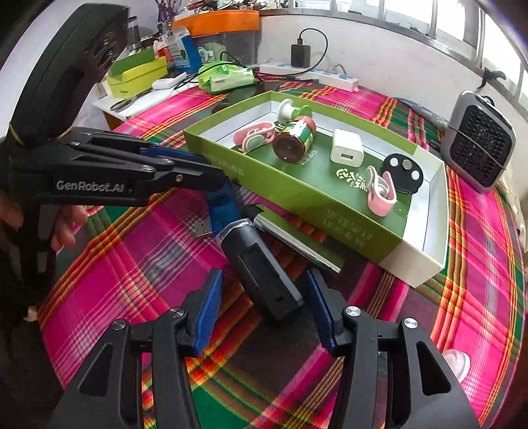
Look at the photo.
(1) If an object sitting exactly at the photo's centre swapped places with the plaid cloth at pixel [134, 264], which way would that object move, right or left?
Solution: Left
(2) Sorting the image centre and the plaid cloth at pixel [134, 264] by x ascending, which comes first, the centre or the object?
Solution: The object
